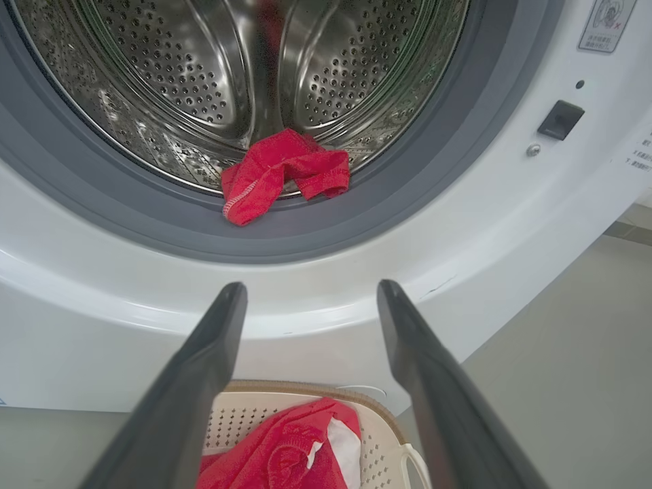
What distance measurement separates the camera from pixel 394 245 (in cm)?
27.6

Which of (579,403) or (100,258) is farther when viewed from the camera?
(579,403)

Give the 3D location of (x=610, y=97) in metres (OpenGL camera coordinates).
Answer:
(0.176, 0.091, -0.203)

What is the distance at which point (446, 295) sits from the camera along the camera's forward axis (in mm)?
300

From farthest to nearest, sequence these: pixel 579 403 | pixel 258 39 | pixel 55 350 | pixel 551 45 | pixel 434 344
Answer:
1. pixel 579 403
2. pixel 258 39
3. pixel 55 350
4. pixel 551 45
5. pixel 434 344

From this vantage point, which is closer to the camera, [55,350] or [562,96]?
[562,96]

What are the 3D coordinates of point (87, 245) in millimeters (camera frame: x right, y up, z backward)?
(-172, -1, -230)

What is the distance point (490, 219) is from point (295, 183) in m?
0.16

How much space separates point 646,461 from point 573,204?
677 millimetres

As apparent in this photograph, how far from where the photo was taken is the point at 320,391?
375 millimetres

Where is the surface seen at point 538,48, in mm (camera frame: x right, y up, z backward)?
(116, 106, -178)

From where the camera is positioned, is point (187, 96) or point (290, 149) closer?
point (290, 149)

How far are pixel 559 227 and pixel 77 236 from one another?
1.163 ft

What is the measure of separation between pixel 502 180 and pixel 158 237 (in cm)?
25.3

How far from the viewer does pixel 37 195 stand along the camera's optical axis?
7.75 inches

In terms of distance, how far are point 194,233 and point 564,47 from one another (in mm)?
260

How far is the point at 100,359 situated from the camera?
0.988 ft

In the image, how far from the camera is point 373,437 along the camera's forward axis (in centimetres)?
39.0

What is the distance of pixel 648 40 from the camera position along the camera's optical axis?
0.588ft

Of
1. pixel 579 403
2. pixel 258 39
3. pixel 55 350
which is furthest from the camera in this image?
pixel 579 403

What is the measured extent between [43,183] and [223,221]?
0.12 meters

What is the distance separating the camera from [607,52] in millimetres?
185

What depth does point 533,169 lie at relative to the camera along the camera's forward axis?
0.24 m
